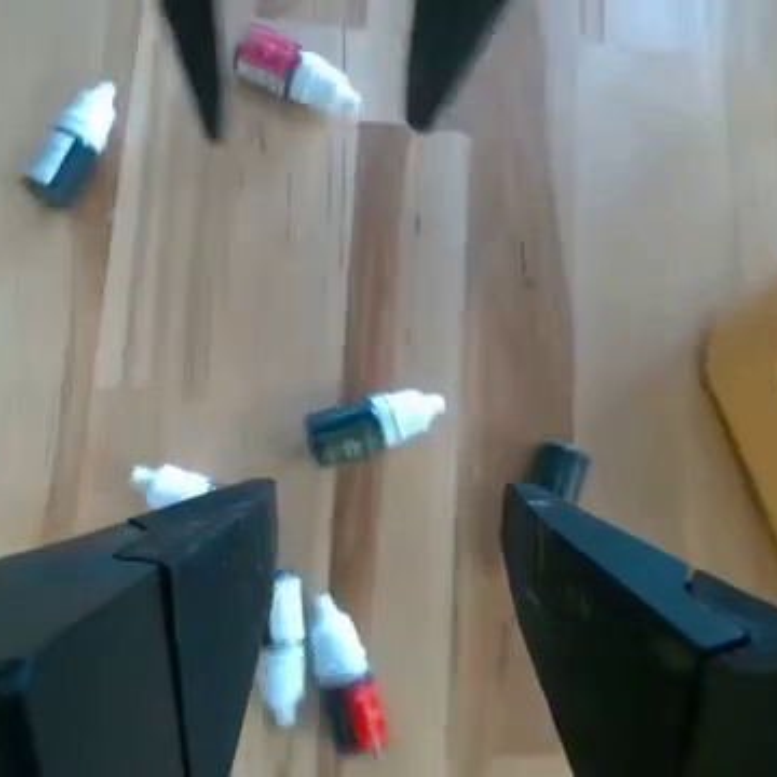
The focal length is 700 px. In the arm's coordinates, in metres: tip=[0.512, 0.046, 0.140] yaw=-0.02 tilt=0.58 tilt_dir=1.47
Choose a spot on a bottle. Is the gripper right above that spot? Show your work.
Bottle: at (350, 430)
Going straight down, the gripper lands at: (339, 532)
Offset right in the image ≈ 0.003 m
Offset up in the image ≈ 0.033 m
Image right, in the arm's axes = (cos(yaw), sin(yaw)) = (cos(-0.02), sin(-0.02)) = (1.000, -0.020)
Image up, in the arm's axes = (-sin(yaw), cos(yaw)) = (0.020, 1.000)
Move = offset right × image right + offset up × image up = 0.003 × (1.000, -0.020) + 0.033 × (0.020, 1.000) = (0.004, 0.033) m
Goal = tip + move = (0.512, 0.046) + (0.004, 0.033) = (0.516, 0.079) m
Length of the move = √(0.004² + 0.033²) = 0.033 m
Lined up (within 0.02 m)? 0.033 ≥ 0.02, so no
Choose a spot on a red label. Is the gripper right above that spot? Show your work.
Red label: at (268, 52)
Going straight down, the gripper lands at: (339, 532)
Offset right in the image ≈ -0.027 m
Offset up in the image ≈ 0.170 m
Image right, in the arm's axes = (cos(yaw), sin(yaw)) = (cos(-0.02), sin(-0.02)) = (1.000, -0.020)
Image up, in the arm's axes = (-sin(yaw), cos(yaw)) = (0.020, 1.000)
Move = offset right × image right + offset up × image up = -0.027 × (1.000, -0.020) + 0.170 × (0.020, 1.000) = (-0.024, 0.171) m
Goal = tip + move = (0.512, 0.046) + (-0.024, 0.171) = (0.488, 0.217) m
Length of the move = √((-0.024)² + 0.171²) = 0.173 m
Lined up (within 0.02 m)? 0.173 ≥ 0.02, so no
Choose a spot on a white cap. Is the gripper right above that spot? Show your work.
White cap: at (87, 119)
Going straight down, the gripper lands at: (339, 532)
Offset right in the image ≈ -0.090 m
Offset up in the image ≈ 0.140 m
Image right, in the arm's axes = (cos(yaw), sin(yaw)) = (cos(-0.02), sin(-0.02)) = (1.000, -0.020)
Image up, in the arm's axes = (-sin(yaw), cos(yaw)) = (0.020, 1.000)
Move = offset right × image right + offset up × image up = -0.090 × (1.000, -0.020) + 0.140 × (0.020, 1.000) = (-0.087, 0.142) m
Goal = tip + move = (0.512, 0.046) + (-0.087, 0.142) = (0.425, 0.188) m
Length of the move = √((-0.087)² + 0.142²) = 0.167 m
Lined up (within 0.02 m)? 0.167 ≥ 0.02, so no
